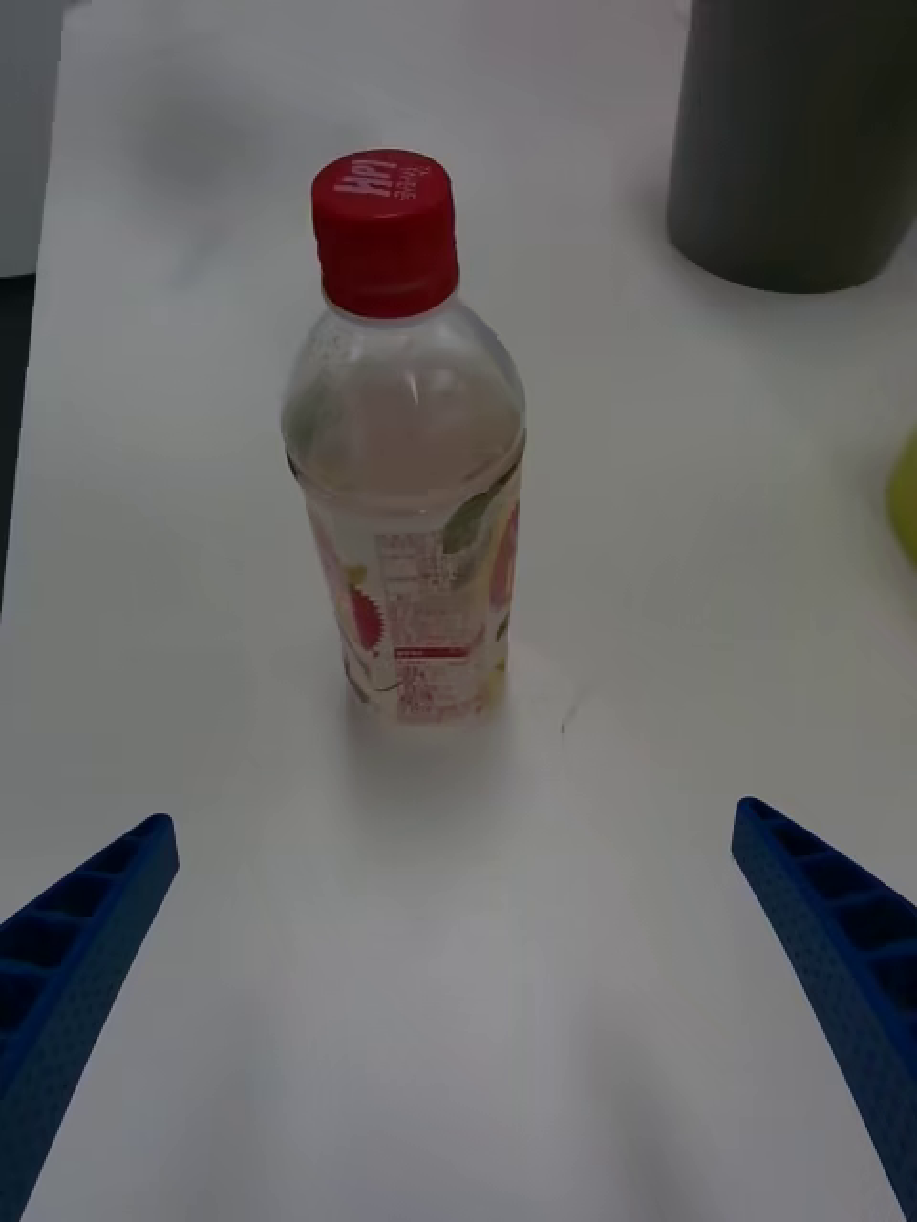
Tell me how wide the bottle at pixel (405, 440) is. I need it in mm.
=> 63 mm.
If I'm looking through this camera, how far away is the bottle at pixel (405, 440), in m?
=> 0.181 m.
